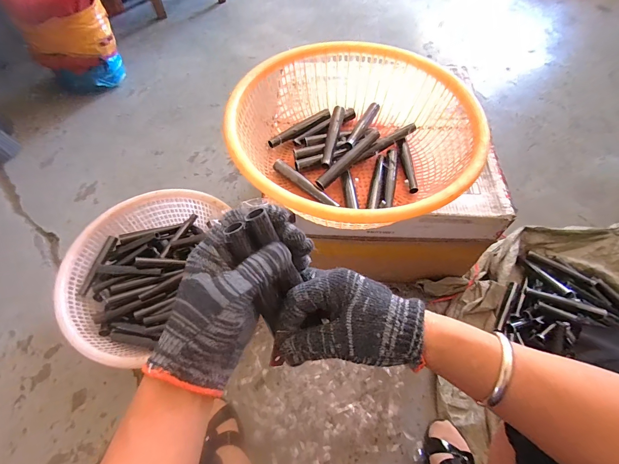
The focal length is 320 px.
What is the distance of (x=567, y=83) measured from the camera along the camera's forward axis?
1157mm

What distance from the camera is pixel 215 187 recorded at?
968 millimetres

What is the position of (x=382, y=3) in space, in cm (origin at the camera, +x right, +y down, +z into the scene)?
(32.5, -101.1, 142.6)

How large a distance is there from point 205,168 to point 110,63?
542 millimetres

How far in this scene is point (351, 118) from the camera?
670 millimetres

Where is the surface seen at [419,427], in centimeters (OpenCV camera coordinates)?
(22.3, 39.6, 65.2)

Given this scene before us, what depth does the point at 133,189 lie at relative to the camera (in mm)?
950

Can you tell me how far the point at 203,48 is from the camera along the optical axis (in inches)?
48.49

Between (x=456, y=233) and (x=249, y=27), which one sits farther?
(x=249, y=27)

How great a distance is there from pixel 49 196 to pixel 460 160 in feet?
3.599

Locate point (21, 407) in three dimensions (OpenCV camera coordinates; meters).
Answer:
(-0.595, 0.362, 0.665)

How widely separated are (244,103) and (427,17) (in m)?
1.232

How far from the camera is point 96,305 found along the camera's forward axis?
0.725 metres

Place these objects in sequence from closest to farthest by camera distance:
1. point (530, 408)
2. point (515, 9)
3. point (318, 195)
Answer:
1. point (530, 408)
2. point (318, 195)
3. point (515, 9)

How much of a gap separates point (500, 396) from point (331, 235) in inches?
17.04

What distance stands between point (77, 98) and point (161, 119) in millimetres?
318

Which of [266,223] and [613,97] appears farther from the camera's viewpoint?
[613,97]

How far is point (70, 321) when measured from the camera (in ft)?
2.124

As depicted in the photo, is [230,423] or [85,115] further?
[85,115]

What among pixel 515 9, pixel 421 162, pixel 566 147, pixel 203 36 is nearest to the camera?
pixel 421 162

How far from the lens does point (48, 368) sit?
0.714 metres

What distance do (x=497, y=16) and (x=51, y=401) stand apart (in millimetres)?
2169

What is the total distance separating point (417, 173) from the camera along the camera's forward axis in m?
0.617
